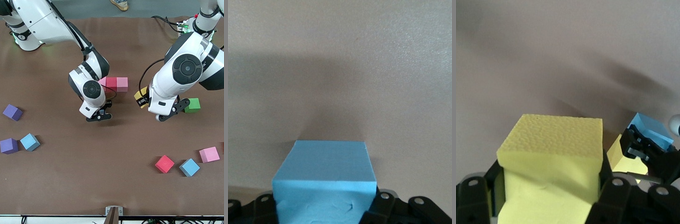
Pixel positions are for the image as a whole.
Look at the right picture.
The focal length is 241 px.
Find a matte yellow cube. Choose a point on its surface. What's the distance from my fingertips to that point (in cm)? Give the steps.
Where the fingertips would meet: pixel (554, 169), depth ≈ 16.4 cm
Matte yellow cube: pixel (551, 159), depth ≈ 12.6 cm
Forward = object depth - fingertip depth = 12.6 - 16.4 = -3.8 cm
Right of the fingertips ≈ 0.1 cm
Down from the fingertips ≈ -1.9 cm
Straight-line distance = √(forward² + right² + down²) = √((-3.8)² + 0.1² + (-1.9)²) = 4.2 cm
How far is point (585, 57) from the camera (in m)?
0.435
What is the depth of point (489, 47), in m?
0.435
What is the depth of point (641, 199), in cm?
10.9
